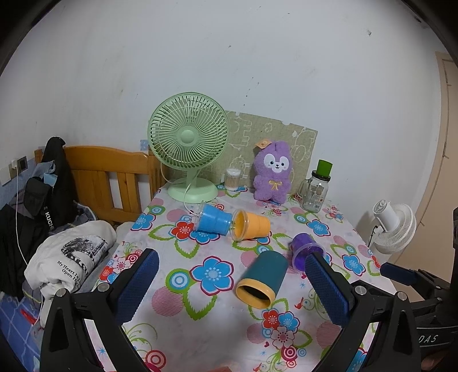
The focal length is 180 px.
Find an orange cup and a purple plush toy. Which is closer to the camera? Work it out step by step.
Orange cup: pixel (247, 225), depth ~ 38.6 cm
Purple plush toy: pixel (272, 163), depth ~ 58.9 cm
Comparison: 38.6 < 58.9
Answer: orange cup
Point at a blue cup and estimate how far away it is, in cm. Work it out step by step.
Position in the image: (210, 219)
Opposite edges: (196, 215), (231, 222)
Span in pixels = sqrt((231 - 196)**2 + (222 - 215)**2) = 36 px
True span ~ 8.3 cm
Depth = focal length * true span / span in pixels = 180 * 8.3 / 36 = 41.5 cm
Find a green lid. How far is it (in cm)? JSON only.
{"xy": [323, 168], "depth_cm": 53.6}
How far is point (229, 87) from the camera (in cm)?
53.4
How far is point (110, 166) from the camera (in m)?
0.619
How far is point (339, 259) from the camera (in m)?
0.390
